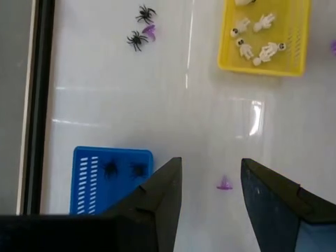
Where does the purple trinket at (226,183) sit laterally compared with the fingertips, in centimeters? Best guess: 4.3 cm to the right.
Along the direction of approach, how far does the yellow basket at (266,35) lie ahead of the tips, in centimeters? The yellow basket at (266,35): 28.1 cm.
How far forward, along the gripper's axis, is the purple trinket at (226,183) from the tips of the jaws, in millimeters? Estimated 206 mm.
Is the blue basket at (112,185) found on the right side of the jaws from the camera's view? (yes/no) No
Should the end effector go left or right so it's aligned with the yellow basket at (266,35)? Going by the photo, right.
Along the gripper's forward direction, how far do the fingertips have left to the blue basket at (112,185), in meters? 0.212 m ahead.
